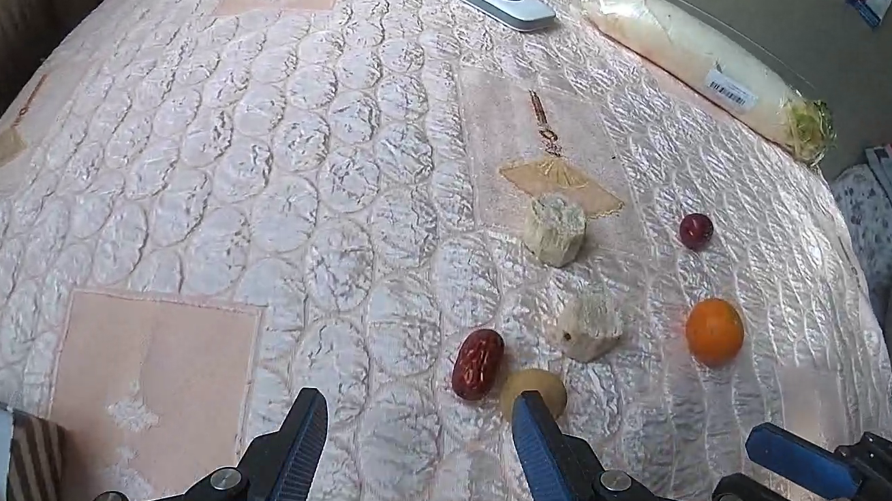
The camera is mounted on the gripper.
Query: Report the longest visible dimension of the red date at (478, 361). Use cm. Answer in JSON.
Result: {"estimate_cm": 2.7}
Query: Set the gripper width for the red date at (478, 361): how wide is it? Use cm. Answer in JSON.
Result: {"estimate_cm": 1.6}
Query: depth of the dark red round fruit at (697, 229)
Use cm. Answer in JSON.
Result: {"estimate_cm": 20.5}
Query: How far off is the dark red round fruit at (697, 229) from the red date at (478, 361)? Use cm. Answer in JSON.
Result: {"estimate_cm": 16.6}
